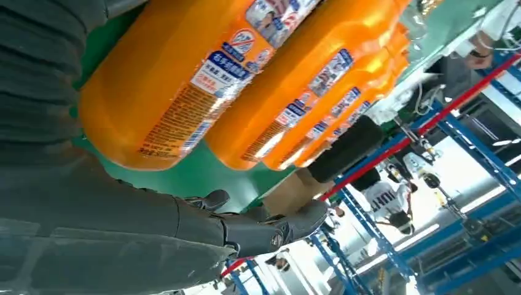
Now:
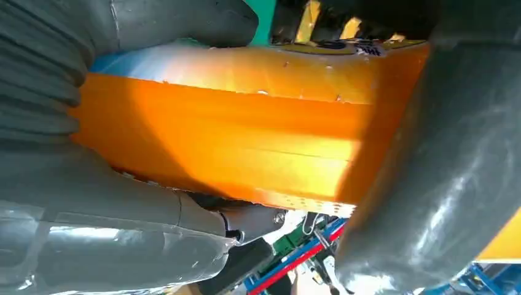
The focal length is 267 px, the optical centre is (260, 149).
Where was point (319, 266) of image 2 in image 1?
[399, 163]
